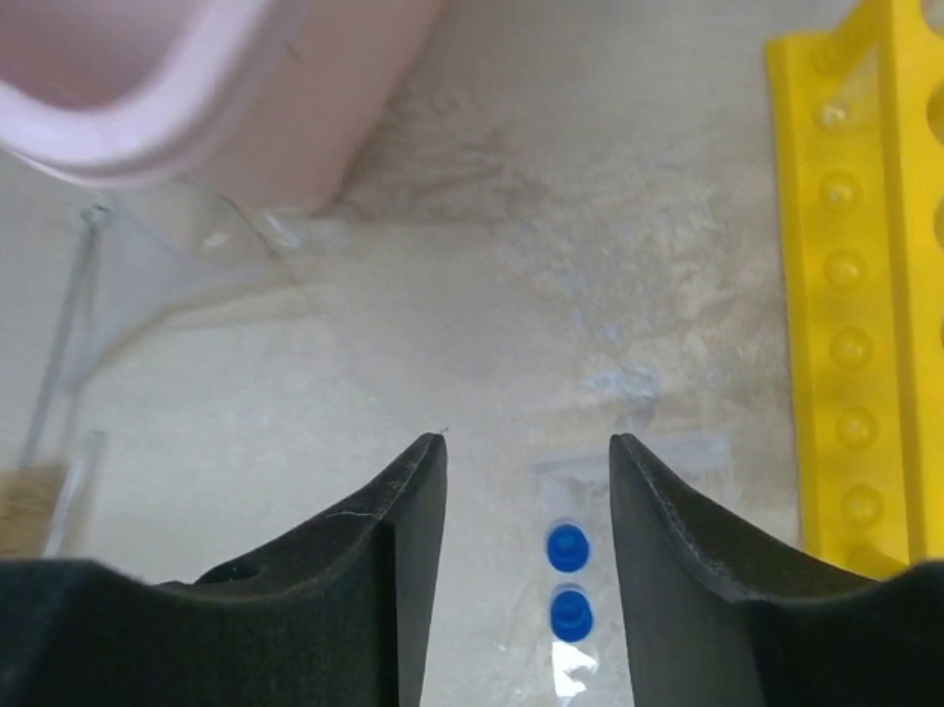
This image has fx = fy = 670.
- Compared with the brown bristle brush at (26, 494), which side is the pink tub at (307, 54) on in the image, left or right?
- Right.
- If the pink tub at (307, 54) is the reference, is the brown bristle brush at (26, 494) closer to the camera or farther away?
- Farther.
- Down or up in the picture: which way must the brown bristle brush at (26, 494) go to end up at the pink tub at (307, 54)?
- Up.
